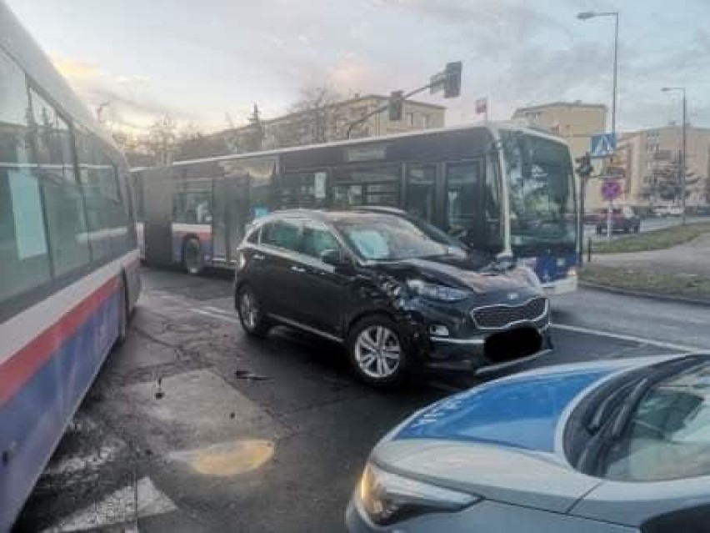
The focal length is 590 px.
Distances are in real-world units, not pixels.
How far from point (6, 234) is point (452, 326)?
11.4 feet

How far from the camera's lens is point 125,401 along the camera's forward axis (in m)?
5.38

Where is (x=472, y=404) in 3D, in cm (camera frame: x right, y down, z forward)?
(53, 62, 265)

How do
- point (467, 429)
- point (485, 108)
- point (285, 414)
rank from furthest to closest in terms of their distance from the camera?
point (485, 108) → point (285, 414) → point (467, 429)

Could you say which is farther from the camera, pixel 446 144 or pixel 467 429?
pixel 446 144

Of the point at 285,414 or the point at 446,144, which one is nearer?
the point at 285,414

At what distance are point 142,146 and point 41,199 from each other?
201 feet

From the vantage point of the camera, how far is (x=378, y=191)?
10.6 metres

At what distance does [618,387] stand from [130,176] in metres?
9.73

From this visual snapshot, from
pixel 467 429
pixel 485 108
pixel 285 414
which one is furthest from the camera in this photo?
pixel 485 108

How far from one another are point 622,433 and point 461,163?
24.2ft

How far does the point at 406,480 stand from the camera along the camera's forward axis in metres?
2.08

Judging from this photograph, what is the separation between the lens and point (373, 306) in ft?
18.4

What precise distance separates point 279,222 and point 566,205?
495 cm

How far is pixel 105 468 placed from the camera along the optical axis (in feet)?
13.2

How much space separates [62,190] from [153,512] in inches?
88.3

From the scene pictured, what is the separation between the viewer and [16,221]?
2955mm

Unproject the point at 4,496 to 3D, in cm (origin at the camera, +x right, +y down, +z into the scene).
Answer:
(-153, 100, 257)

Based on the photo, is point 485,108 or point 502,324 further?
point 485,108

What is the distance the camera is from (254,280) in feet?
25.2

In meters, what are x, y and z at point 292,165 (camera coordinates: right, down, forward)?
(-1.32, -2.15, 12.52)

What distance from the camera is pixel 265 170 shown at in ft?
43.8

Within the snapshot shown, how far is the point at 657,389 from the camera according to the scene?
238 cm
